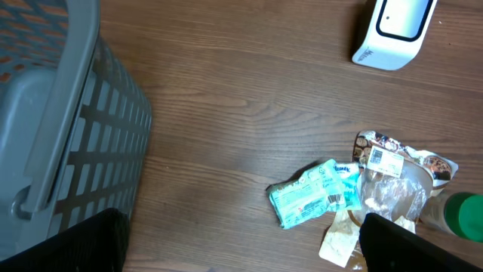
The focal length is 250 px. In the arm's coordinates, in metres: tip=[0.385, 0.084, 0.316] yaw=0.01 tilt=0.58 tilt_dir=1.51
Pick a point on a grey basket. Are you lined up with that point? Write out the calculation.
Grey basket: at (76, 108)
Going straight down, the gripper lands at: (232, 179)
Offset right in the image ≈ -0.103 m
Offset up in the image ≈ 0.057 m
Image right, in the arm's axes = (cos(yaw), sin(yaw)) = (cos(0.01), sin(0.01)) = (1.000, 0.010)
Image up, in the arm's axes = (-sin(yaw), cos(yaw)) = (-0.010, 1.000)
Move = offset right × image right + offset up × image up = -0.103 × (1.000, 0.010) + 0.057 × (-0.010, 1.000) = (-0.104, 0.056) m
Goal = tip + move = (0.385, 0.084) + (-0.104, 0.056) = (0.281, 0.140) m
Length of the move = √((-0.104)² + 0.056²) = 0.118 m
Lined up (within 0.02 m)? 0.118 ≥ 0.02, so no
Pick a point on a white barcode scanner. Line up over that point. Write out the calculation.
White barcode scanner: at (389, 48)
Going straight down, the gripper lands at: (232, 179)
Offset right in the image ≈ 0.243 m
Offset up in the image ≈ 0.209 m
Image right, in the arm's axes = (cos(yaw), sin(yaw)) = (cos(0.01), sin(0.01)) = (1.000, 0.010)
Image up, in the arm's axes = (-sin(yaw), cos(yaw)) = (-0.010, 1.000)
Move = offset right × image right + offset up × image up = 0.243 × (1.000, 0.010) + 0.209 × (-0.010, 1.000) = (0.241, 0.211) m
Goal = tip + move = (0.385, 0.084) + (0.241, 0.211) = (0.626, 0.295) m
Length of the move = √(0.241² + 0.211²) = 0.320 m
Lined up before moving (within 0.02 m)? 0.320 ≥ 0.02, so no
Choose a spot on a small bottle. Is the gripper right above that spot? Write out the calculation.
Small bottle: at (451, 212)
Going straight down, the gripper lands at: (232, 179)
Offset right in the image ≈ 0.318 m
Offset up in the image ≈ -0.041 m
Image right, in the arm's axes = (cos(yaw), sin(yaw)) = (cos(0.01), sin(0.01)) = (1.000, 0.010)
Image up, in the arm's axes = (-sin(yaw), cos(yaw)) = (-0.010, 1.000)
Move = offset right × image right + offset up × image up = 0.318 × (1.000, 0.010) + (-0.041) × (-0.010, 1.000) = (0.318, -0.038) m
Goal = tip + move = (0.385, 0.084) + (0.318, -0.038) = (0.703, 0.046) m
Length of the move = √(0.318² + (-0.038)²) = 0.320 m
Lined up (within 0.02 m)? 0.320 ≥ 0.02, so no
